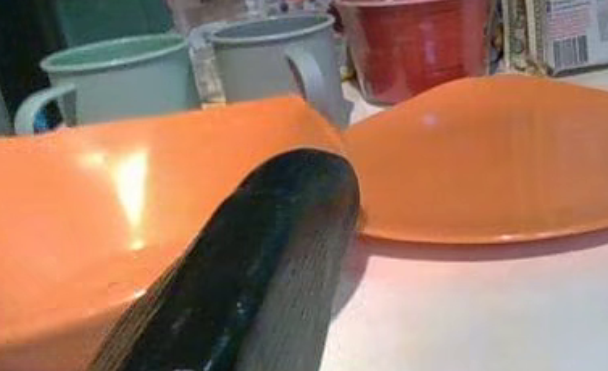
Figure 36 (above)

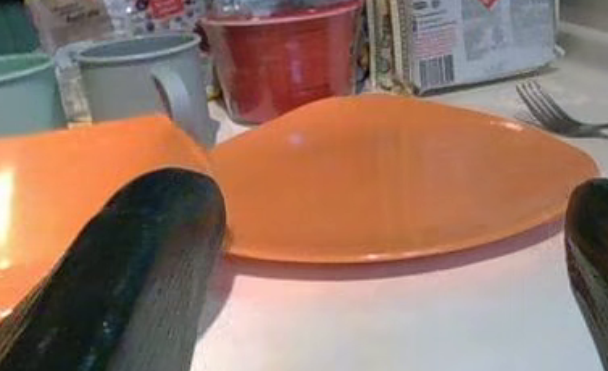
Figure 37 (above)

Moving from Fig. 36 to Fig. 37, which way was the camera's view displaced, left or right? Right
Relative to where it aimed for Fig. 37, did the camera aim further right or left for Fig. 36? Left
